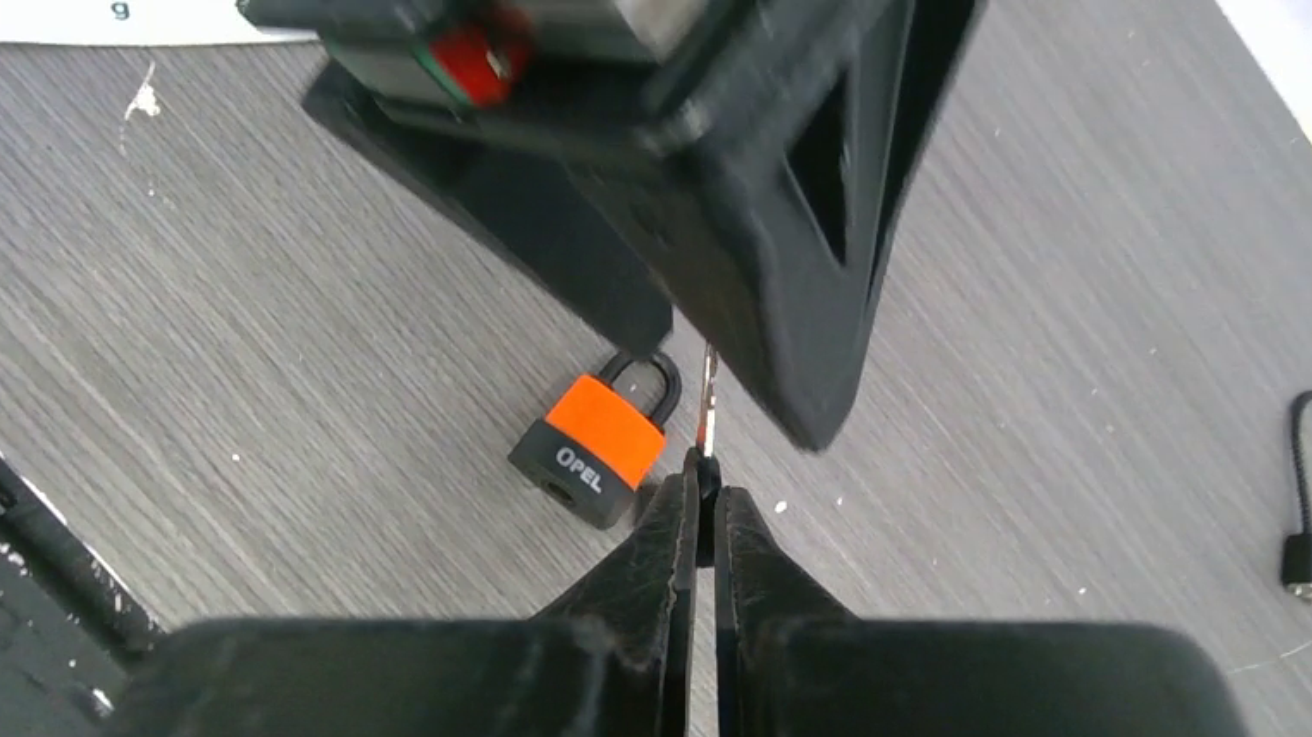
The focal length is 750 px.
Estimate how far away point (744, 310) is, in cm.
9.0
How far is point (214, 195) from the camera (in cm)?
25.8
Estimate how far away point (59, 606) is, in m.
0.221
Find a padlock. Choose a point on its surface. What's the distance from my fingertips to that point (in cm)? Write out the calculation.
Where the fingertips would meet: at (706, 500), depth ≈ 14.9 cm
Padlock: at (587, 452), depth ≈ 26.8 cm
Ahead = object depth − fingertip depth = 26.8 − 14.9 = 11.9 cm
Right of the fingertips ≈ -4.5 cm
Down from the fingertips ≈ -0.4 cm
Straight-line distance = √(ahead² + right² + down²) = √(11.9² + (-4.5)² + (-0.4)²) = 12.7 cm
